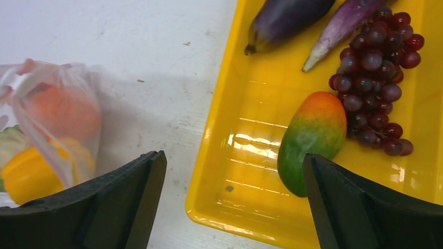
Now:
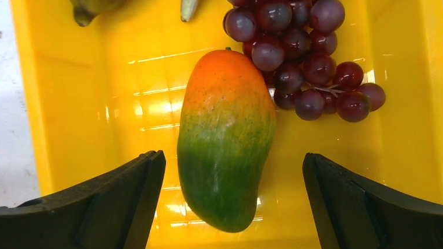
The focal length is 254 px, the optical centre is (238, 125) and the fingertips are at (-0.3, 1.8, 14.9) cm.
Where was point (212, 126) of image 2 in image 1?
[313, 127]
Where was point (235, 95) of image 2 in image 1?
[331, 115]
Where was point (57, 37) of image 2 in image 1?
[238, 57]
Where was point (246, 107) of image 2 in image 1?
[335, 123]
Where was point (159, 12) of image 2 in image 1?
[288, 62]
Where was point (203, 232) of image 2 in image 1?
[270, 196]
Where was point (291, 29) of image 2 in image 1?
[369, 94]
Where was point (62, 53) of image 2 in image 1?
[236, 65]
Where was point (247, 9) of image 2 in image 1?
[349, 76]
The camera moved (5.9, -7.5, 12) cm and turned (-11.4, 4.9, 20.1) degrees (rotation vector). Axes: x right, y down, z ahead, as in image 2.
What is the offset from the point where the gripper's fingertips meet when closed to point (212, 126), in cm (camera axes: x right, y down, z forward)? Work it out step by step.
Match in image 1: (313, 127)
Lens distortion: small
With the camera's turn undone = (313, 127) rotated by (11.4, -4.9, -20.1) degrees = (279, 55)
Parallax in y = 55 - 126 = -71 px
Pixels from centre = 55 - 125 = -70 px
Depth = (focal length × move down - pixels from centre × move ahead) / parallax = (254 × (-7.5) - (-70) × 12) / (-71) = (-1905 - (-840)) / (-71) = -1065 / (-71) = 15.0 cm
Right of the camera = (x - centre x) × depth / focal length = (212 - 238) × 15.0 / 254 = -1.5 cm
Down from the camera = (y - centre y) × depth / focal length = (126 - 125) × 15.0 / 254 = 0.1 cm
Offset = (right, down, depth) - fingertips = (-1.5, 0.1, 15.0) - (-0.3, 1.8, 14.9) = (-1.2, -1.7, 0.1) cm
Between the fingers? maybe
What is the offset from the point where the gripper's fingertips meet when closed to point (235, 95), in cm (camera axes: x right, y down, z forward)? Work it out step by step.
Match in image 1: (331, 115)
Lens distortion: small
With the camera's turn undone = (331, 115) rotated by (11.4, -4.9, -20.1) degrees = (293, 37)
Parallax in x = 293 - 235 = 58 px
Pixels from centre = 293 - 238 = 55 px
Depth = (focal length × move right - pixels from centre × move ahead) / parallax = (254 × 5.9 - 55 × 12) / 58 = (1498.6 - 660) / 58 = 838.6 / 58 = 14.5 cm
Right of the camera = (x - centre x) × depth / focal length = (235 - 238) × 14.5 / 254 = -0.2 cm
Down from the camera = (y - centre y) × depth / focal length = (95 - 125) × 14.5 / 254 = -1.7 cm
Offset = (right, down, depth) - fingertips = (-0.2, -1.7, 14.5) - (-0.3, 1.8, 14.9) = (0.1, -3.5, -0.4) cm
Between the fingers? no
